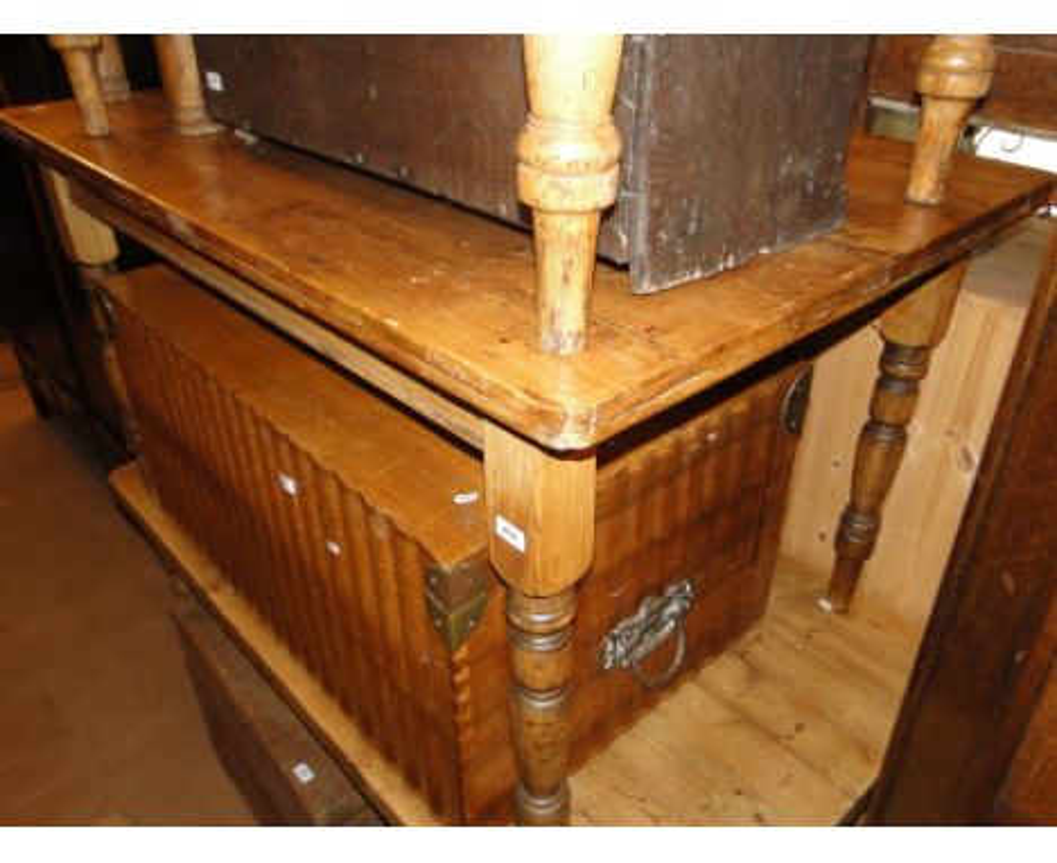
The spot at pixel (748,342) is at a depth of 49.8 in.
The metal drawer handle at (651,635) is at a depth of 70.1 in.
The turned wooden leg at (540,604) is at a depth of 54.4 in.
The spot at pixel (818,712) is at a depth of 74.4 in.
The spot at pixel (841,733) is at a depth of 73.3 in.
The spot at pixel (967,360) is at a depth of 71.2 in.
